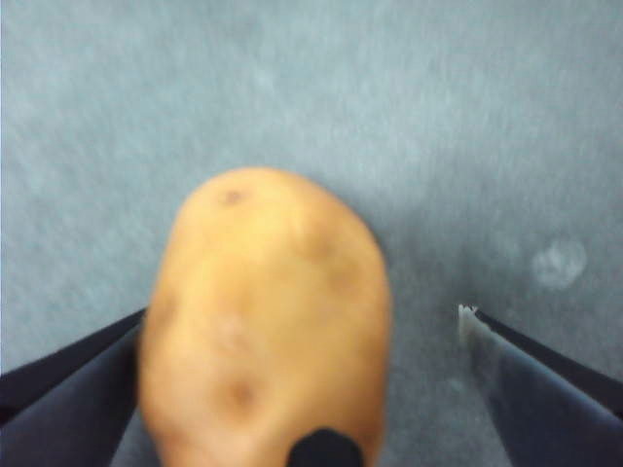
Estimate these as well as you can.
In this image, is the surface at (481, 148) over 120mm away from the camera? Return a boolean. true
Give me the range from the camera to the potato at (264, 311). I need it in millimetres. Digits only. 89
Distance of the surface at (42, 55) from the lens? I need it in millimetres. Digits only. 184
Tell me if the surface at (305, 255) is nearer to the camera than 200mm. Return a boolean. true
